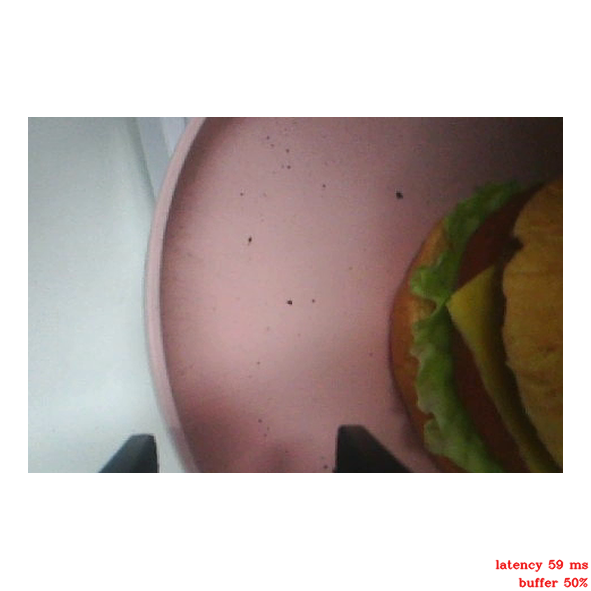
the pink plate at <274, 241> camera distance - 18.5 centimetres.
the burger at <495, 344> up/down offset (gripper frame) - Up by 0.5 centimetres.
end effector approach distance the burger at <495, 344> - 5.4 centimetres.
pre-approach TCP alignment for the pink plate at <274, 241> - Right by 1.3 centimetres / up by 3.1 centimetres.
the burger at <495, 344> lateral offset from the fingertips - Right by 7.7 centimetres.
